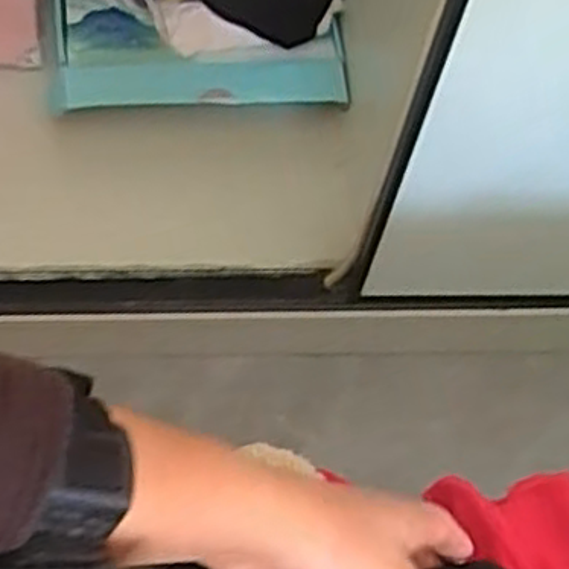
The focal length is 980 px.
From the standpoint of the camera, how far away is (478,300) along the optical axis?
113.1 cm

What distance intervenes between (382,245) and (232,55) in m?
0.354

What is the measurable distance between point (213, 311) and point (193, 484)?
0.742 meters

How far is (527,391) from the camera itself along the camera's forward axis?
1.218 metres

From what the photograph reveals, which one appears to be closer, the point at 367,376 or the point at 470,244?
the point at 470,244

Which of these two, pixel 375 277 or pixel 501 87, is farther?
pixel 375 277

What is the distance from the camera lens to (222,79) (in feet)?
3.979

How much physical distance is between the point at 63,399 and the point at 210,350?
31.83 inches

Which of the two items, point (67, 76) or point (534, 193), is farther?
point (67, 76)

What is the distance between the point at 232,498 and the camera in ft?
1.186

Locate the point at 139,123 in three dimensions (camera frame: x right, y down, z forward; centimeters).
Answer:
(-17.7, -19.4, 120.1)

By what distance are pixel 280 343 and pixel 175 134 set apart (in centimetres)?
28.9

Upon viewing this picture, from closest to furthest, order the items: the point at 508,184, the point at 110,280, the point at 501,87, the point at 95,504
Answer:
the point at 95,504 → the point at 501,87 → the point at 508,184 → the point at 110,280

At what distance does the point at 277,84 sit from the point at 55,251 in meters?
0.351

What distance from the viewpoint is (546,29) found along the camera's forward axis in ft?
2.763

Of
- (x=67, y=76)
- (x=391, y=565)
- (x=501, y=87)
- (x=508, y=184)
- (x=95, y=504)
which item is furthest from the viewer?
(x=67, y=76)

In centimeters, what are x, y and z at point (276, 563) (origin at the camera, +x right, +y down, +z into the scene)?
(-0.3, 10.9, 37.5)

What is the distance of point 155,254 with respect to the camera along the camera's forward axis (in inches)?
49.32

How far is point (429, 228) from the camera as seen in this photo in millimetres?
1023

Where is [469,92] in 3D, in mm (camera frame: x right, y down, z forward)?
(153, -160, 886)

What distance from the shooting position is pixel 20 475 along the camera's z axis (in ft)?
0.983

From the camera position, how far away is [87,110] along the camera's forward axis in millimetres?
1191

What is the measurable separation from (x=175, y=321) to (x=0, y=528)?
786 mm
